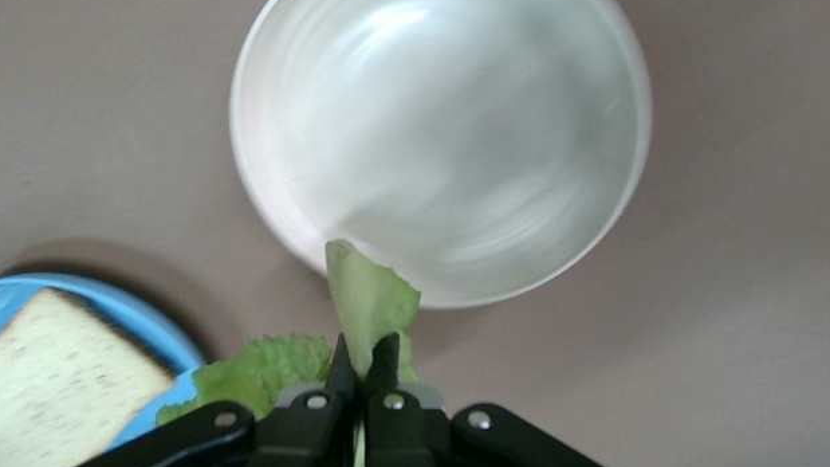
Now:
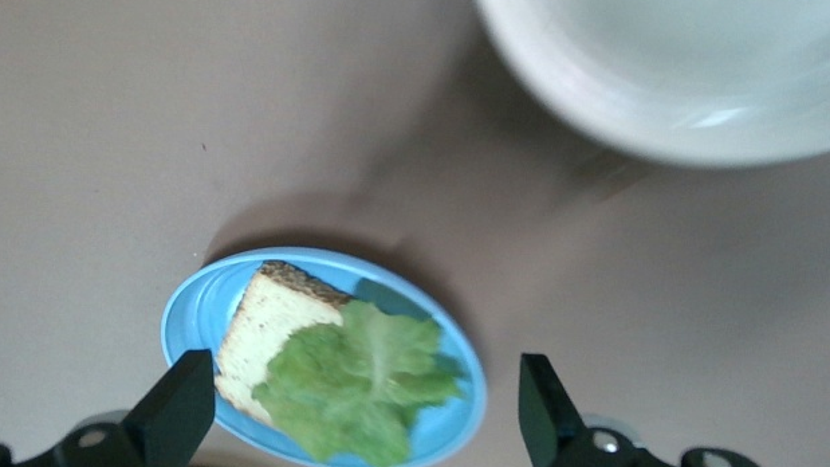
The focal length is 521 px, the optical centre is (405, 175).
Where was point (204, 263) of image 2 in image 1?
[1, 273]
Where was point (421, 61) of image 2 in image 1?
[213, 169]
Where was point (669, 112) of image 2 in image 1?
[372, 251]
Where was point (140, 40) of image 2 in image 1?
out of view
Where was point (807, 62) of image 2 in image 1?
[461, 241]
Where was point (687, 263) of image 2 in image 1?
hidden
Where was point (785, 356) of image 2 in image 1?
hidden
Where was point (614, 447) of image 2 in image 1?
on the gripper
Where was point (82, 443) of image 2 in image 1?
on the gripper
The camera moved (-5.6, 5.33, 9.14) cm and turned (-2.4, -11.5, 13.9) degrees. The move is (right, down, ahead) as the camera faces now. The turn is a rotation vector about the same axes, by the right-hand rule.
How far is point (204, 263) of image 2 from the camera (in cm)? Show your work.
In image 1: (1, 273)
Lens distortion: small
Corrected for the turn = (1, 273) rotated by (2.4, 11.5, -13.9) degrees = (177, 312)
Disparity in y = 312 - 263 = 49 px
Pixels from centre = 312 - 175 = 137 px
Depth = (focal length × move down - pixels from centre × move ahead) / disparity = (521 × 5.33 - 137 × 9.14) / 49 = (2776.93 - 1252.18) / 49 = 1524.75 / 49 = 31.1 cm
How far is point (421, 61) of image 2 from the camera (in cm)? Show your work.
In image 1: (213, 169)
Lens distortion: small
Corrected for the turn = (213, 169) rotated by (2.4, 11.5, -13.9) degrees = (325, 180)
Disparity in y = 180 - 61 = 119 px
Pixels from centre = 180 - 175 = 5 px
Depth = (focal length × move down - pixels from centre × move ahead) / disparity = (521 × 5.33 - 5 × 9.14) / 119 = (2776.93 - 45.7) / 119 = 2731.23 / 119 = 23.0 cm
